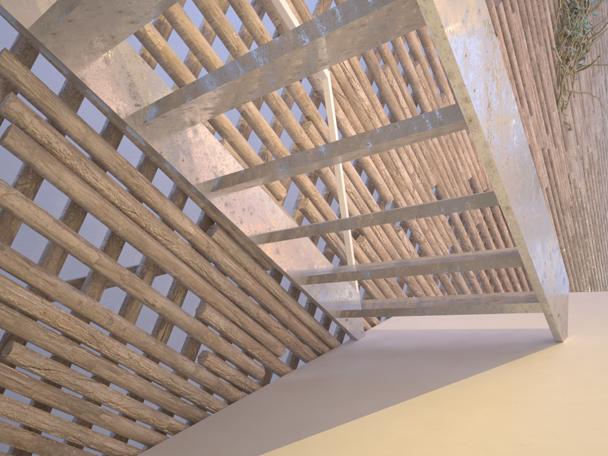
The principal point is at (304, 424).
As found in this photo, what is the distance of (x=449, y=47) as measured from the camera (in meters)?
0.51

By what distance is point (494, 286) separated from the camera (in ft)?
7.56

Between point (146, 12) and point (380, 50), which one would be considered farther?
point (380, 50)

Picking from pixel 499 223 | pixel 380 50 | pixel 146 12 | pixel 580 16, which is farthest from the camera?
pixel 580 16

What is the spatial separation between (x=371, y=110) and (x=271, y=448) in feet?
3.54

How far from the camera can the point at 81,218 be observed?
0.83 meters

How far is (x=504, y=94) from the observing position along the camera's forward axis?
637mm

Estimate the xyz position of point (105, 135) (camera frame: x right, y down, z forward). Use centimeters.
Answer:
(-34, -50, 85)

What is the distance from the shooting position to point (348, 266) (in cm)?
115

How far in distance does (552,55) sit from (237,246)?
264 cm

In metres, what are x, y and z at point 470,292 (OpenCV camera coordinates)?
(0.70, -0.55, 2.04)

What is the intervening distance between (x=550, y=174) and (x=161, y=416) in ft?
9.31

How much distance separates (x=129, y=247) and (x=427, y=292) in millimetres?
1676

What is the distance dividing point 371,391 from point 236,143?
58 centimetres

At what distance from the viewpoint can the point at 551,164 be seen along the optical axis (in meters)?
2.78

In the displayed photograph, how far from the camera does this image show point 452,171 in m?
1.80

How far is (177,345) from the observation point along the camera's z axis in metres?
2.88

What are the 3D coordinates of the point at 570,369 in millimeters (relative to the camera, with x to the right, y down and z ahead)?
(483, -101, 887)

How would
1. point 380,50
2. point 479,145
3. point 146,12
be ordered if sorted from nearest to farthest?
point 479,145 → point 146,12 → point 380,50

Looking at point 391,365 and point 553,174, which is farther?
point 553,174

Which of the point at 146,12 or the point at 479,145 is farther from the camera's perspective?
the point at 146,12

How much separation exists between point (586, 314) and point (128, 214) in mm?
1047

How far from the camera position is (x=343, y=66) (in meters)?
1.24
